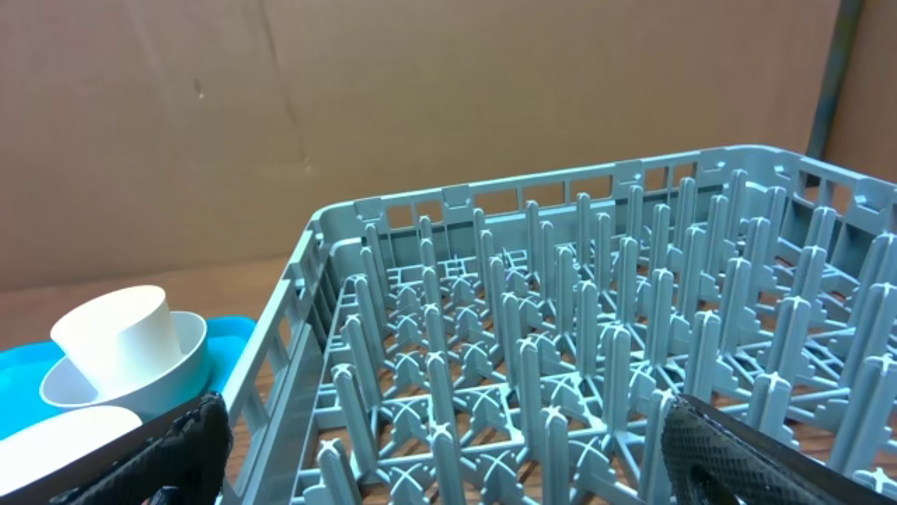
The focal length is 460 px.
1. What is the remaining forward travel for the fingers to reach the cup @ column 117, row 337?
20.4 centimetres.
2. What is the remaining forward travel for the fingers to reach the white bowl @ column 175, row 385?
21.5 centimetres.
3. In order to align with the cup @ column 117, row 337, should the arm translate left or right?
Left.
